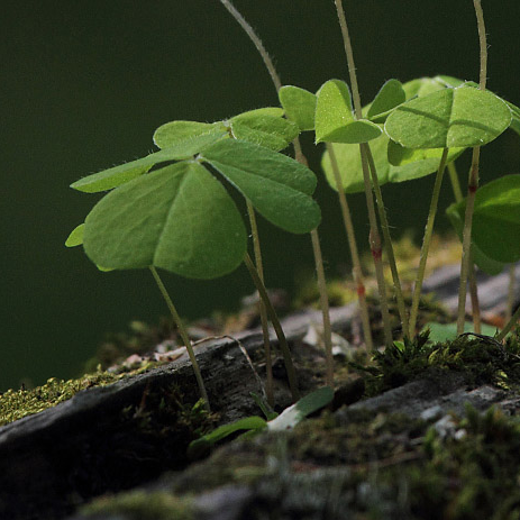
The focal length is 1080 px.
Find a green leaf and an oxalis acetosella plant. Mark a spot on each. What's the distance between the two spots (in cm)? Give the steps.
Green leaf: at (167, 224), depth ≈ 14.3 cm
Oxalis acetosella plant: at (337, 113), depth ≈ 16.1 cm
Difference across the image ≈ 2.6 cm
Depth difference = 16.1 - 14.3 = 1.8 cm
Straight-line distance = √(difference across the image² + depth difference²) = √(2.6² + 1.8²) = 3.2 cm
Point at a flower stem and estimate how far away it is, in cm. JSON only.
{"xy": [477, 148], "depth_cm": 16.7}
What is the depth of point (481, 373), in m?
0.153
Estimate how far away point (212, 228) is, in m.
0.142
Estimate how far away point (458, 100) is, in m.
0.159
